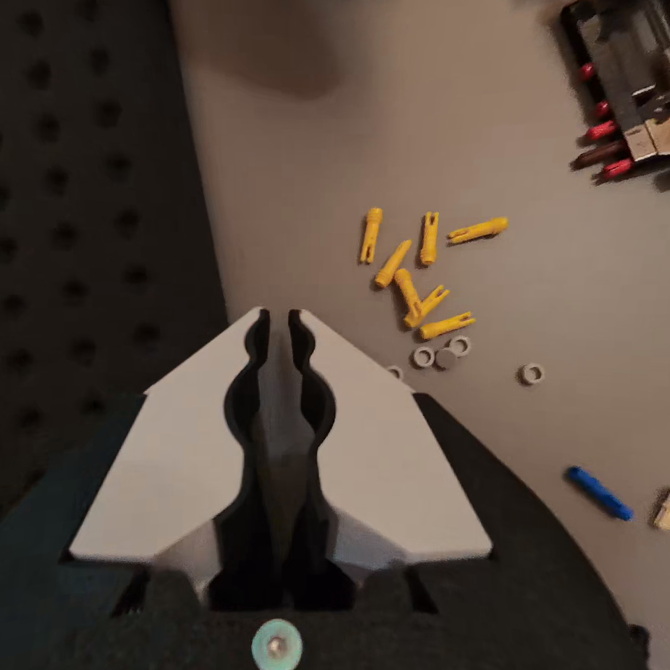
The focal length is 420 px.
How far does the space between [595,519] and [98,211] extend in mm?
215

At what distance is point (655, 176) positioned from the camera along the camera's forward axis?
0.183 metres

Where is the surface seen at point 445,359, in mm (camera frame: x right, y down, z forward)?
(40, 10, 166)

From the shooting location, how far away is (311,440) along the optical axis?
0.532 ft

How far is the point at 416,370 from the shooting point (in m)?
0.169

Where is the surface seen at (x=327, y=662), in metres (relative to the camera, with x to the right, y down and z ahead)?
(-0.001, 0.038, 0.046)

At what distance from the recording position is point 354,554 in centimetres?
6.8

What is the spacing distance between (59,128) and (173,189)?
49mm

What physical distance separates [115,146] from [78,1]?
0.060m

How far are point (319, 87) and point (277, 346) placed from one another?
0.356 feet

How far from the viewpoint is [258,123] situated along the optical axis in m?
0.177

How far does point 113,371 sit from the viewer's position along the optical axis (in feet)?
0.461

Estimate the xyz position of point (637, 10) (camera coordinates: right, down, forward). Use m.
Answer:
(0.117, -0.127, 0.190)

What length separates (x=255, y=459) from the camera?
0.160 m

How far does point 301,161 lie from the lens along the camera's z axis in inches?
6.94

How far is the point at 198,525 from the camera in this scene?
6.3cm
